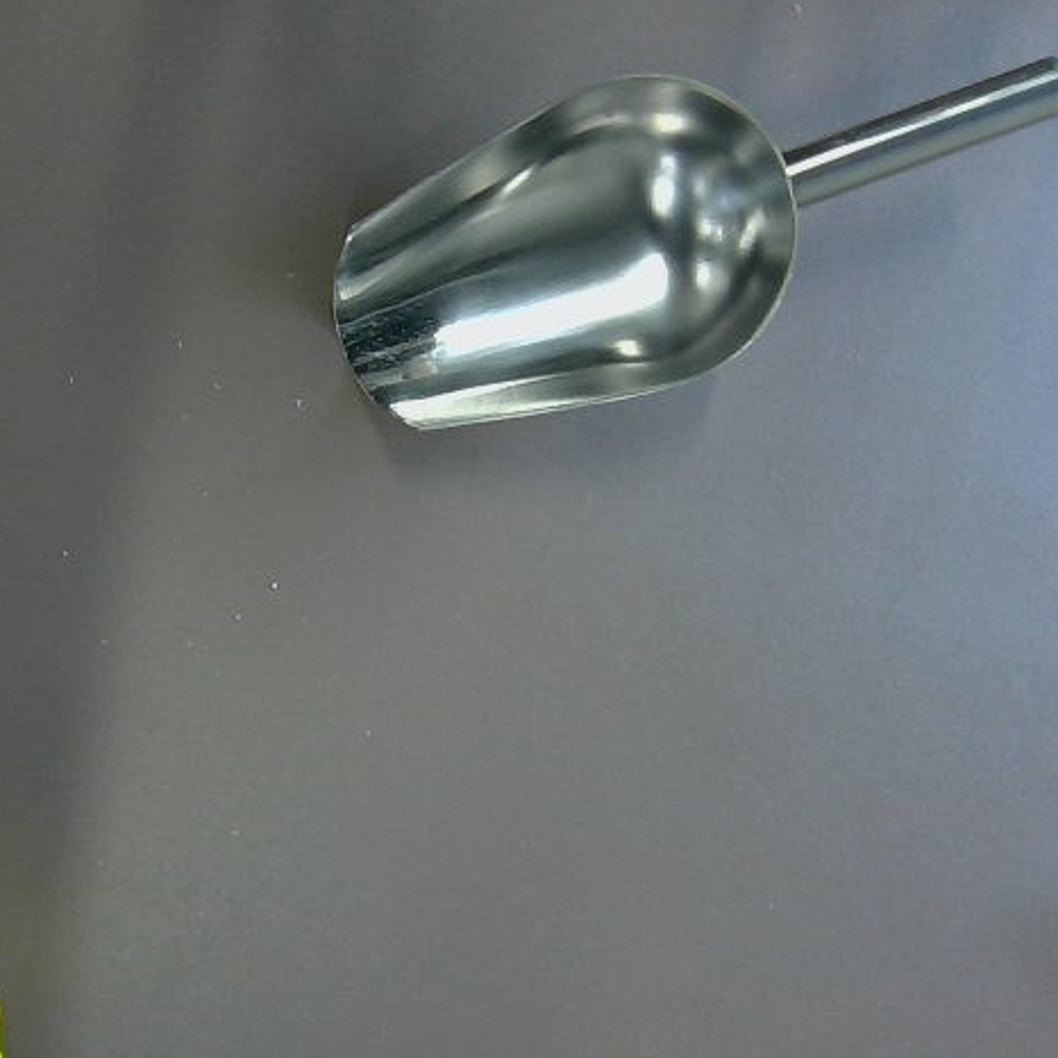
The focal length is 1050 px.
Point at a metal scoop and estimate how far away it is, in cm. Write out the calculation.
Location: (600, 253)
Opposite edges: (634, 78), (764, 321)
Size in pixels = sqrt((764 - 634)^2 + (321 - 78)^2) = 276 px
Physical size: about 8.7 cm
Distance from the camera = focal length * physical size / size in pixels = 1050 * 8.7 / 276 = 33.1 cm
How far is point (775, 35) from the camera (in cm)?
37.1
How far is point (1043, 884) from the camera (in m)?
0.402
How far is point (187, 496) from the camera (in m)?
0.355
